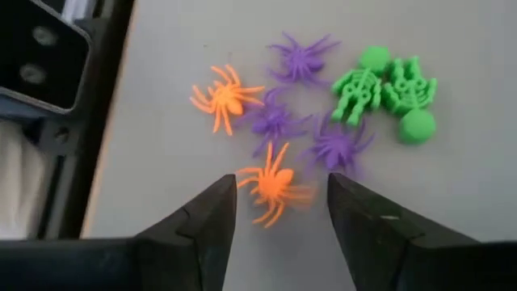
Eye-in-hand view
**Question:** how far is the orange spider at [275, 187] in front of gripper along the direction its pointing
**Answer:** 0.006m

